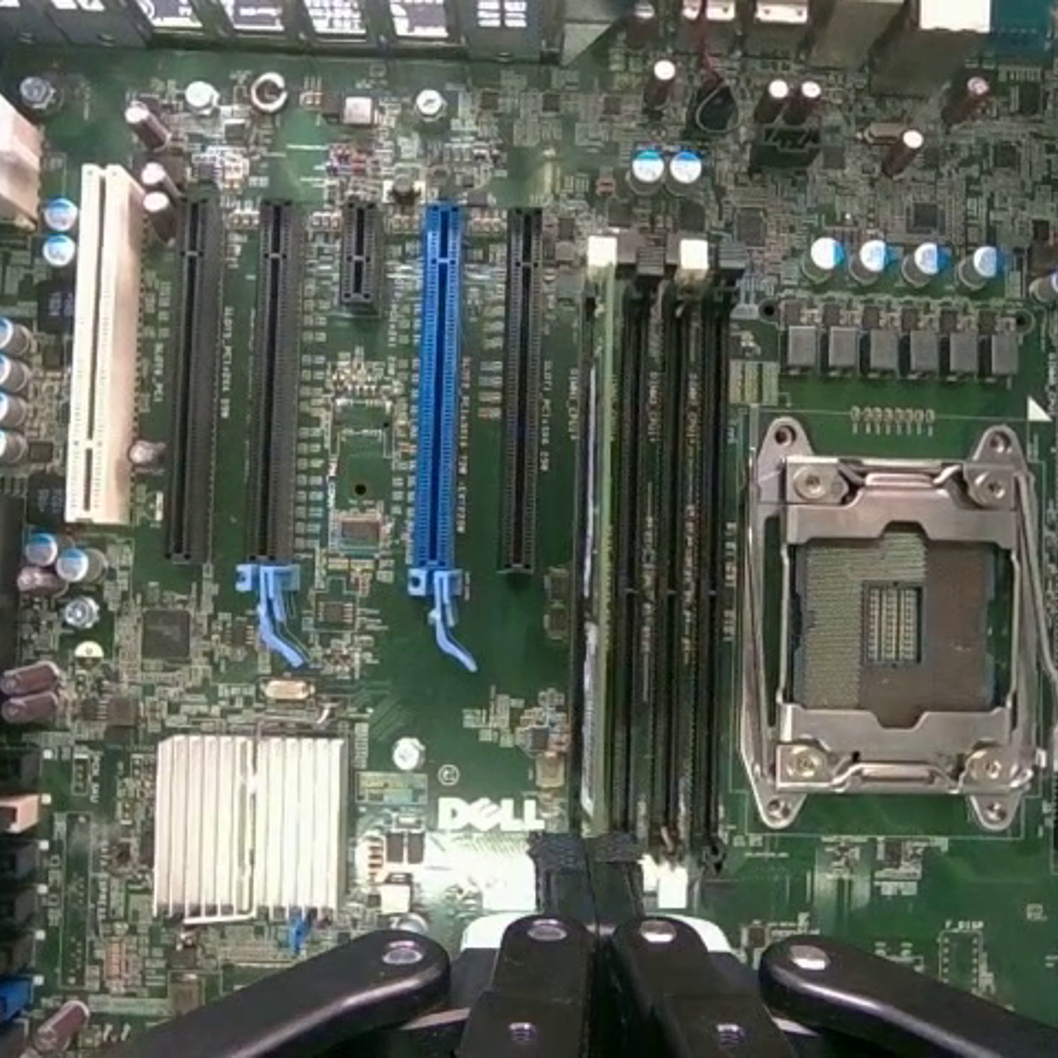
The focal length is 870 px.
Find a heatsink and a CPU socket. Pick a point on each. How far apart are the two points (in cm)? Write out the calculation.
Heatsink: at (250, 810), depth: about 21.0 cm
CPU socket: at (891, 571), depth: about 22.2 cm
Offset across the image: about 17.0 cm
Depth offset = 22.2 - 21.0 = 1.2 cm
Straight-line distance = sqrt(offset across the image^2 + depth offset^2) = sqrt(17.0^2 + 1.2^2) = 17.0 cm
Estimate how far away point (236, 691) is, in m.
0.220
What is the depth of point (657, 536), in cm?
22.2
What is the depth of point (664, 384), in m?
0.224
